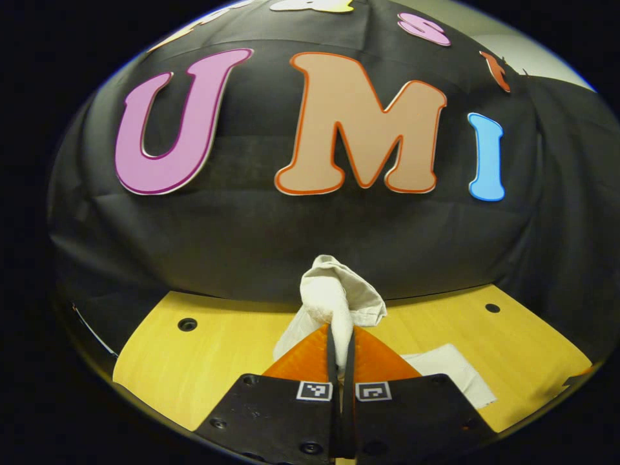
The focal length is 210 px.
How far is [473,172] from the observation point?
1.230 feet

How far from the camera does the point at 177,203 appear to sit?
324mm

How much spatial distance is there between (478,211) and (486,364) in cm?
44.8

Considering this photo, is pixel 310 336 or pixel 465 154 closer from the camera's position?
pixel 310 336

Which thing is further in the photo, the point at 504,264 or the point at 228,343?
the point at 504,264

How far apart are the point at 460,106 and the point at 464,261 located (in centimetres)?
49.2

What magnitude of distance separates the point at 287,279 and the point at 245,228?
0.156 metres

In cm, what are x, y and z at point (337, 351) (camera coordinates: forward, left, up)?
(10.1, -1.3, -7.8)

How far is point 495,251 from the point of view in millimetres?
471

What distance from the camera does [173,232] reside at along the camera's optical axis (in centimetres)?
35.4

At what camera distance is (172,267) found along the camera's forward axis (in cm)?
40.3

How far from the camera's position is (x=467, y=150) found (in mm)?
350

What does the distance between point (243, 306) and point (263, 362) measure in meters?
0.202

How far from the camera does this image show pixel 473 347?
11.38 inches

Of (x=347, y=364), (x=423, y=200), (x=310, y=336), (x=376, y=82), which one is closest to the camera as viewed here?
(x=347, y=364)

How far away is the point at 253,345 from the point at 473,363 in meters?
0.472

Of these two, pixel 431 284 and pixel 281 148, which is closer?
pixel 281 148

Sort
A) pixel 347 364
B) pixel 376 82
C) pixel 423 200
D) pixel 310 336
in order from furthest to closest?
pixel 423 200 > pixel 376 82 > pixel 310 336 > pixel 347 364

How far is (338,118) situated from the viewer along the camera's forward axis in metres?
0.295

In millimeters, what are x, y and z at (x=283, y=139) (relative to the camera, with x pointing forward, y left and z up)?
(305, 48, 170)

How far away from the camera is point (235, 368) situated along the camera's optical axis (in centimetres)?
28.8

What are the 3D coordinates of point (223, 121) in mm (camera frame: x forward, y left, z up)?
(272, 151, 203)

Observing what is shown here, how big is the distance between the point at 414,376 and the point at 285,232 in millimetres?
342
